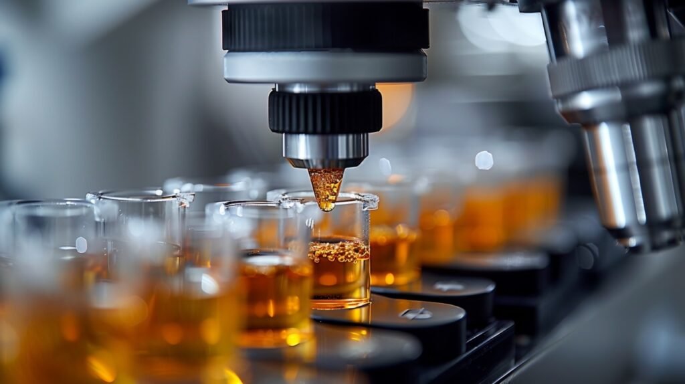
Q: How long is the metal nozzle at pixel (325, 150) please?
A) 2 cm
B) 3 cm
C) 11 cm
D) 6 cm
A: A)
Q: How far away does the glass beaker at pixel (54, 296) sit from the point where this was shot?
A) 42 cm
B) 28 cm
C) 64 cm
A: B)
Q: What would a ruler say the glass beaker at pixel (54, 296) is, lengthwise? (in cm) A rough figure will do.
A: 4 cm
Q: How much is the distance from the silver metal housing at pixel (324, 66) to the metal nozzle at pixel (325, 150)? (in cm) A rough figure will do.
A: 2 cm
